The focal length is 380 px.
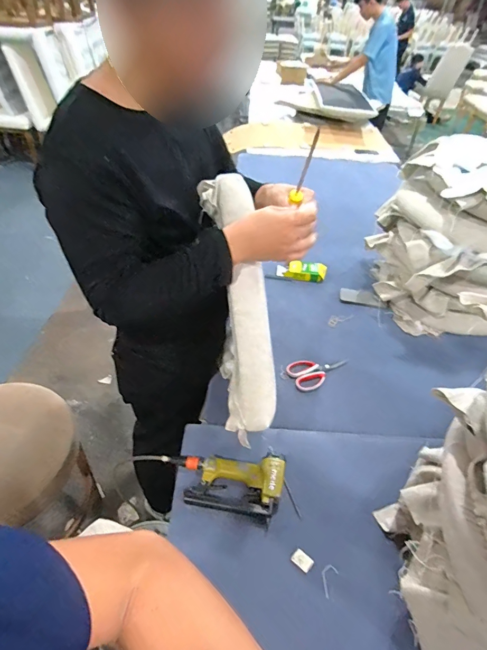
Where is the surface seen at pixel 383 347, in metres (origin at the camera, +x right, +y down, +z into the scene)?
(0.434, 0.071, 1.180)

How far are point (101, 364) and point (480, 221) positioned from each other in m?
1.844

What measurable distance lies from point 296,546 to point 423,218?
92.7 centimetres

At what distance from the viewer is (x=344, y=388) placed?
1045 millimetres

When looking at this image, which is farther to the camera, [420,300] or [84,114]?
[420,300]

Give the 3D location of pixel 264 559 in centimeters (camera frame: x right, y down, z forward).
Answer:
(4.1, 44.5, 72.5)

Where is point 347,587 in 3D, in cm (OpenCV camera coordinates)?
(18.6, 46.9, 68.1)

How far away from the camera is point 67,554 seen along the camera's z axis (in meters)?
0.257

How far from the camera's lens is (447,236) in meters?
1.042

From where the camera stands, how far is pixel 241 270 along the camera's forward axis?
0.666 m

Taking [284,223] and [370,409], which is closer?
[284,223]

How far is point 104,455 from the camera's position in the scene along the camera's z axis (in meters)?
1.625

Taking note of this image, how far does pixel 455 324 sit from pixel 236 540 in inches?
36.34

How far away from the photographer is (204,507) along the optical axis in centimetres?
77.1

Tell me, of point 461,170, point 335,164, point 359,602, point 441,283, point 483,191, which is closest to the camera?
point 359,602

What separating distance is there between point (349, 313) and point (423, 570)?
0.809 meters

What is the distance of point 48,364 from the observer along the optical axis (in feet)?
6.719

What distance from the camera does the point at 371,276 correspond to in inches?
56.86

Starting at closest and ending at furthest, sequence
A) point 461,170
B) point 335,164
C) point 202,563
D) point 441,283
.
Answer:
point 202,563, point 461,170, point 441,283, point 335,164

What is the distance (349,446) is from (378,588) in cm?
30.3

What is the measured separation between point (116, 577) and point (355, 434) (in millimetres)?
784

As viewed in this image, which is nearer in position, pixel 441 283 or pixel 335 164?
pixel 441 283

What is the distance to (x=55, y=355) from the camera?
6.880 feet
